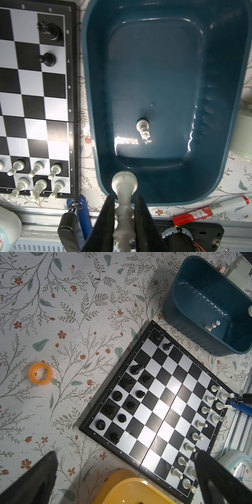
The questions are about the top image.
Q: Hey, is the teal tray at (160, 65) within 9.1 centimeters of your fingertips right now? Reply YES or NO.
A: NO
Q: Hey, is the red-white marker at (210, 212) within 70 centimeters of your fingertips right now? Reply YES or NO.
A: YES
